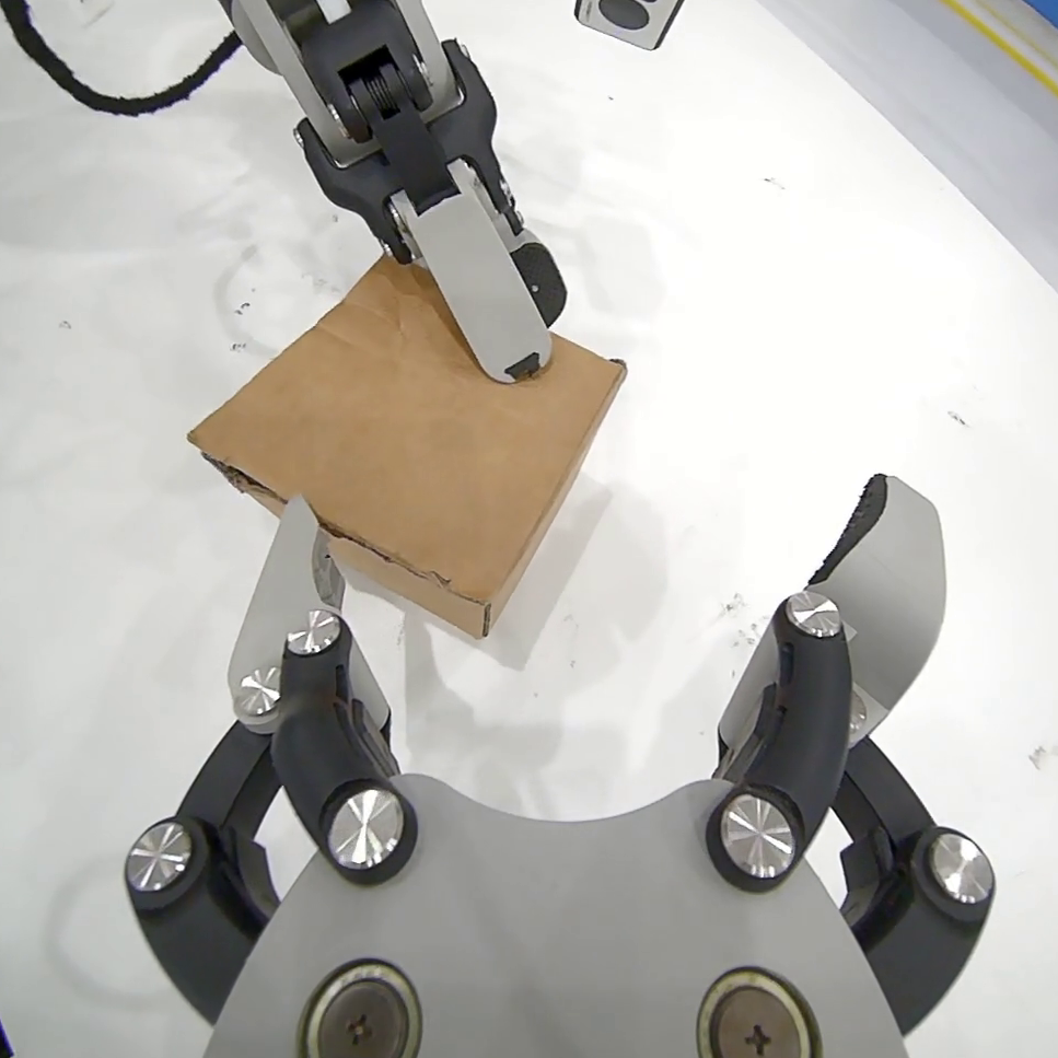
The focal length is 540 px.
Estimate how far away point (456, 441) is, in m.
0.148
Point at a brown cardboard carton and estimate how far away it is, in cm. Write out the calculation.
Location: (437, 474)
Edges: (281, 354), (559, 506)
Apparent size = sqrt((559 - 281)^2 + (506 - 354)^2) = 317 px
True size ≈ 8.6 cm
Distance = focal length * true size / apparent size = 540 * 8.6 / 317 = 14.6 cm
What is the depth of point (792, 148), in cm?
34.4
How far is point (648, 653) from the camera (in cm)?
20.5
